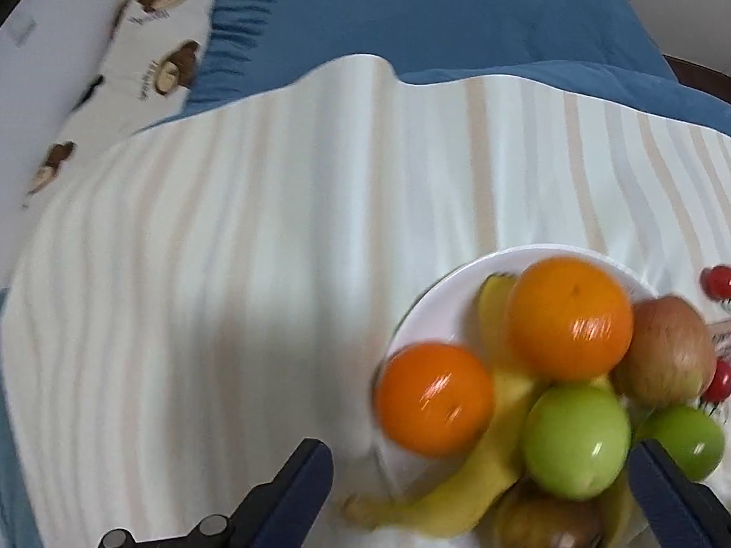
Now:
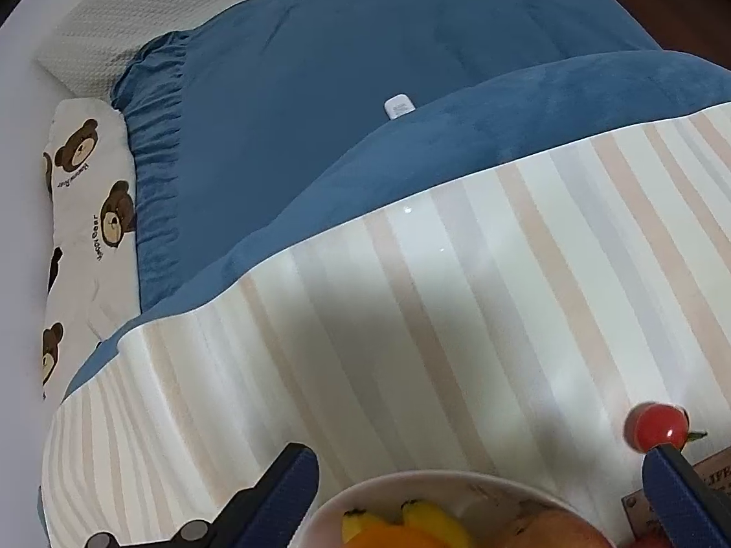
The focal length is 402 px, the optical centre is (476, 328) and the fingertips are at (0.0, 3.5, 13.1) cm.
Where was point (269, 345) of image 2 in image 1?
[472, 131]
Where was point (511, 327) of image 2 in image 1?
[636, 196]
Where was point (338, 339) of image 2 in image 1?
[529, 150]
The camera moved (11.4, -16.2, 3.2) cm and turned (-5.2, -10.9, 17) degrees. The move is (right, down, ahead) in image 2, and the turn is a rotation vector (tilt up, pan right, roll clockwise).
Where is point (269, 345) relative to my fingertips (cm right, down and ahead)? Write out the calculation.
Same point in image 1: (472, 131)
Lens distortion: too large to triangulate
Depth ≈ 20.2 cm
Right of the camera ≈ -11.5 cm
Down from the camera ≈ 0.9 cm
Offset = (right, down, depth) - fingertips = (-11.5, 0.9, 20.2) - (0.0, 3.5, 13.1) = (-11.5, -2.6, 7.1) cm
If I closed now, would that point be between the fingertips? no
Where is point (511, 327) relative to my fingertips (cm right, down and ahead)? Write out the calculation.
Same point in image 1: (636, 196)
Lens distortion: too large to triangulate
Depth ≈ 20.7 cm
Right of the camera = (x - centre x) * depth / focal length = (511 - 476) * 20.7 / 402 = 1.8 cm
Down from the camera = (y - centre y) * depth / focal length = (327 - 328) * 20.7 / 402 = -0.1 cm
Offset = (right, down, depth) - fingertips = (1.8, -0.1, 20.7) - (0.0, 3.5, 13.1) = (1.8, -3.6, 7.6) cm
If I closed now, would that point be between the fingertips? no
